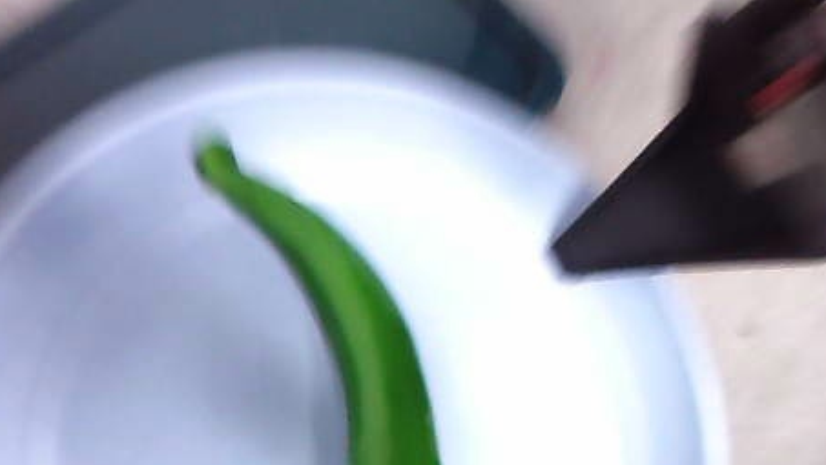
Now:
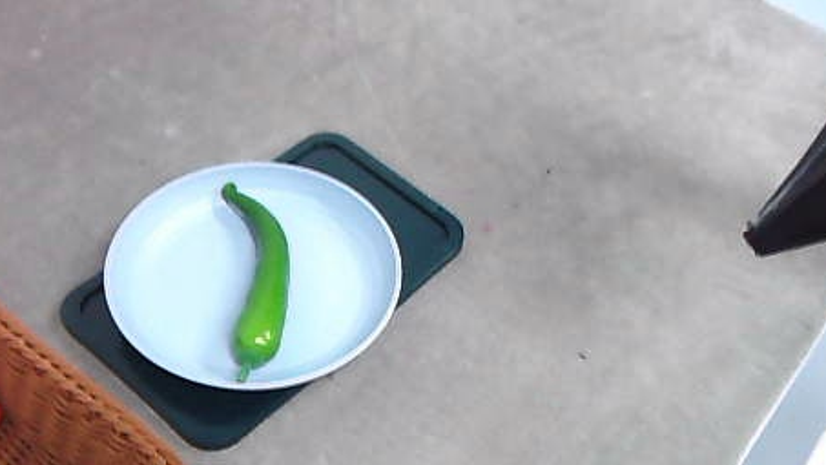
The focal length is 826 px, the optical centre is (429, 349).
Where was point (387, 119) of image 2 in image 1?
out of view
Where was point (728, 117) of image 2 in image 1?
out of view
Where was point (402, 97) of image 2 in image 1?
out of view
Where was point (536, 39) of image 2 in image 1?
out of view
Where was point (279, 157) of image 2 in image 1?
out of view
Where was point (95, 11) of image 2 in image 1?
out of view
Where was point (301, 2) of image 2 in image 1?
out of view
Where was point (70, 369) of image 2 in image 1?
out of view
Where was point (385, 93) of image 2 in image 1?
out of view
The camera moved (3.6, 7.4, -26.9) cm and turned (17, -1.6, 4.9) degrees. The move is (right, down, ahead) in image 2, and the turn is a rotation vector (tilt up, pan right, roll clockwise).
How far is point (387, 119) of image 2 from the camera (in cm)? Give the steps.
Match in image 1: out of view, so can't triangulate
Estimated depth ≈ 71.4 cm
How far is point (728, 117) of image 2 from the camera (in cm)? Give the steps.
Match in image 1: out of view, so can't triangulate
Estimated depth ≈ 76.6 cm
